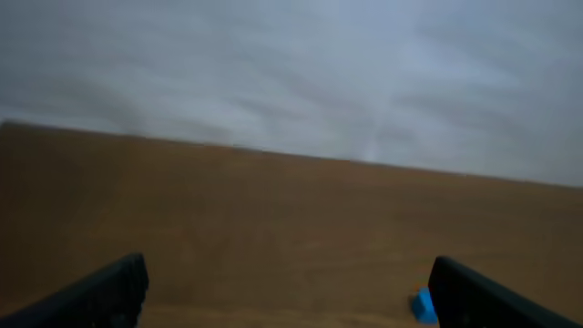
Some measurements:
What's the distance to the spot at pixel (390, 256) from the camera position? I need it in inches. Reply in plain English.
The camera is separated from the spot at pixel (390, 256) by 18.4 inches.
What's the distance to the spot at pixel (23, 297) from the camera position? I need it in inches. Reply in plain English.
The camera is separated from the spot at pixel (23, 297) by 12.8 inches.
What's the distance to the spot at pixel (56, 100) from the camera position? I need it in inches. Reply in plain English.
The camera is separated from the spot at pixel (56, 100) by 23.4 inches.
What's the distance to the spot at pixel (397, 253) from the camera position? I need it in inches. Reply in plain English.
The camera is separated from the spot at pixel (397, 253) by 18.7 inches.
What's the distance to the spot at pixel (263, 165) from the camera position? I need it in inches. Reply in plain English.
The camera is separated from the spot at pixel (263, 165) by 24.8 inches.
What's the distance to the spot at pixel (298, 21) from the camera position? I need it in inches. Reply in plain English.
The camera is separated from the spot at pixel (298, 21) by 21.1 inches.
